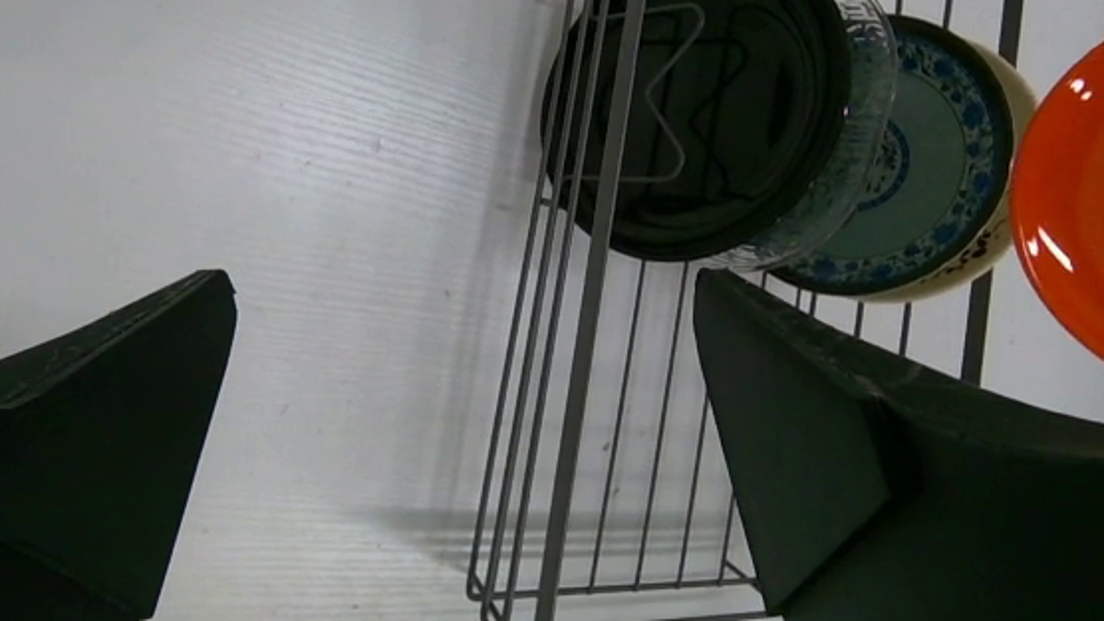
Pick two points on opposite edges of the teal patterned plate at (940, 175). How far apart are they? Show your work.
Actual span: about 13.2 cm
Opposite edges: (862, 294), (973, 50)
Span in the image = sqrt((973 - 862)^2 + (294 - 50)^2) = 268 px
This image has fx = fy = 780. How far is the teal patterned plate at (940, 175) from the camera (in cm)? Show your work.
Distance from the camera = focal length * actual span / span in the image = 780 * 13.2 / 268 = 38.4 cm
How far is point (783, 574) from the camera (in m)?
0.107
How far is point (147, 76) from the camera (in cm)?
31.8
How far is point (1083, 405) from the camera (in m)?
0.666
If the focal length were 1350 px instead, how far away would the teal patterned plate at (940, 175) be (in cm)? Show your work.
Distance from the camera = focal length * actual span / span in the image = 1350 * 13.2 / 268 = 66.5 cm
